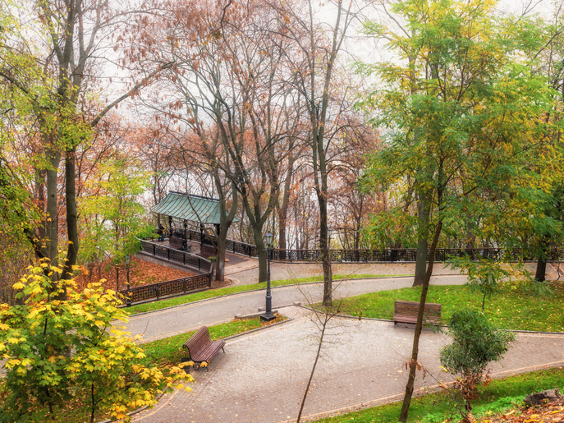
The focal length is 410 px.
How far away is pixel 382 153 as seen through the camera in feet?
31.0

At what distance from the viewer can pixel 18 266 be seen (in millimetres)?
23805

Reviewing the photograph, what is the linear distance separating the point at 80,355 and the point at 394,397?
305 inches

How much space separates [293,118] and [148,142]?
895 cm

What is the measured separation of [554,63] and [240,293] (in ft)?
58.8

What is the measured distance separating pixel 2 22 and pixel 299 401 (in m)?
11.7

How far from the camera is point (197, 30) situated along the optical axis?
573 inches

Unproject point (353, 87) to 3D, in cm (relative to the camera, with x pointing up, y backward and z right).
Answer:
(496, -1626, 286)

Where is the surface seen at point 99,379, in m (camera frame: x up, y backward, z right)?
(-2.69, -6.86, -2.92)

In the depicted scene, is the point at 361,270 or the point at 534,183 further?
the point at 361,270

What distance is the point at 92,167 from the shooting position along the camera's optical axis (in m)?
23.0

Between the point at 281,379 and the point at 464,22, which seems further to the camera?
the point at 281,379

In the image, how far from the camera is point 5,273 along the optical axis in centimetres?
2414

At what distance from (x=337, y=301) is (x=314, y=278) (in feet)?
16.7

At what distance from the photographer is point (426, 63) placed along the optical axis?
30.5 ft

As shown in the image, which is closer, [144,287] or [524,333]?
[524,333]

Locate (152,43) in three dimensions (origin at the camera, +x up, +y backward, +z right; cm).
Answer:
(532, -1307, -410)

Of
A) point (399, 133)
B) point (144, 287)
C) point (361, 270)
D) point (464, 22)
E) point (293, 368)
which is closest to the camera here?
point (464, 22)

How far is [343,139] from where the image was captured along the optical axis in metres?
21.1

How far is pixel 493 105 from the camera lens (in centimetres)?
830

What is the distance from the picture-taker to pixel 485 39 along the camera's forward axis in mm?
8547

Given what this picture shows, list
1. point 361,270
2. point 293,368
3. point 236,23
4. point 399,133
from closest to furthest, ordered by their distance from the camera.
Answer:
point 399,133 < point 293,368 < point 236,23 < point 361,270

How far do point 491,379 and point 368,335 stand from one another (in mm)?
4578
